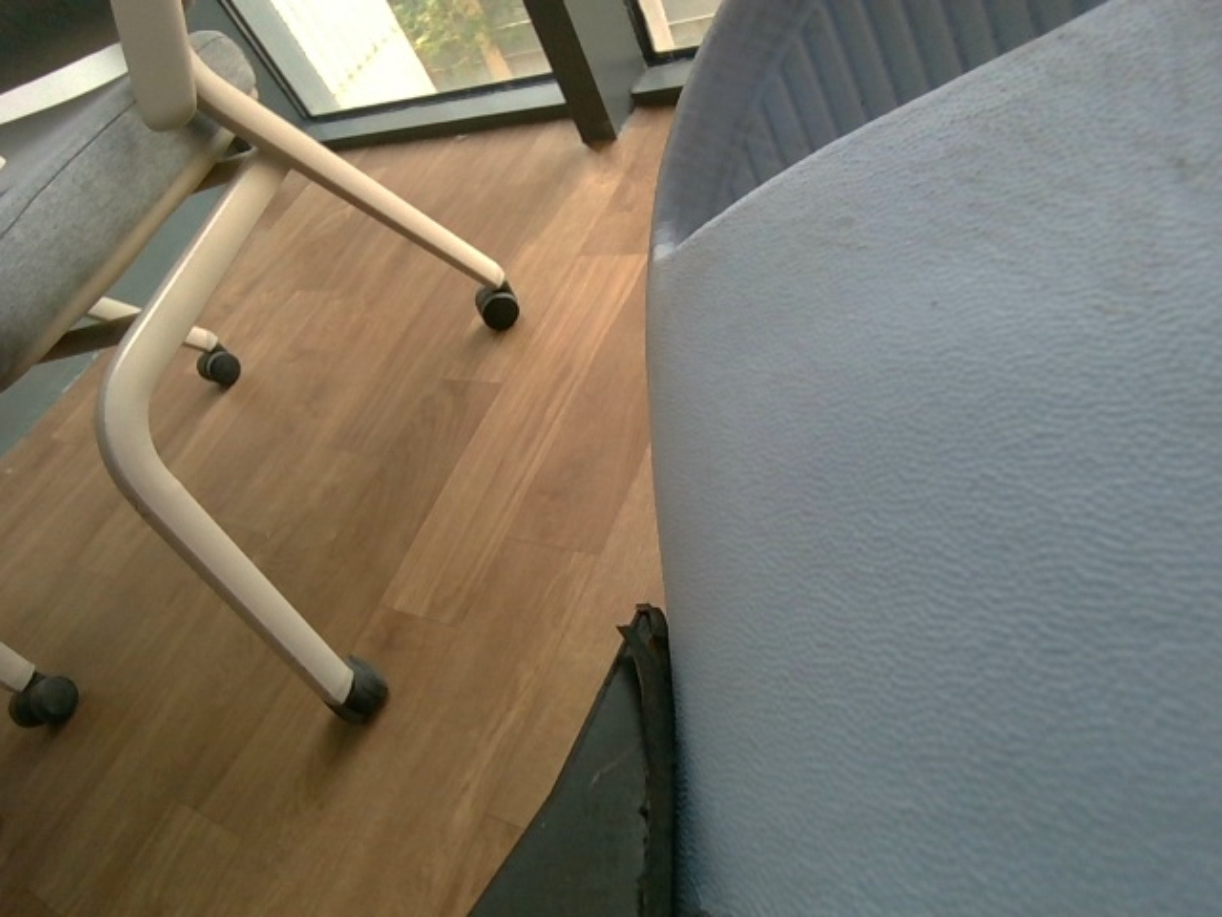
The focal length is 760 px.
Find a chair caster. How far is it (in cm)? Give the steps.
Pixel: (48, 698)
Endpoints: (43, 675), (43, 725)
Size in pixels = 725 - 675 = 50 px
True size ≈ 5.8 cm
Depth = focal length × true size / size in pixels = 760 × 5.8 / 50 = 88.2 cm
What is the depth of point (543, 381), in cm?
93.7
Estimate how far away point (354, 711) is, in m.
0.72
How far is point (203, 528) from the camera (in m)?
0.60
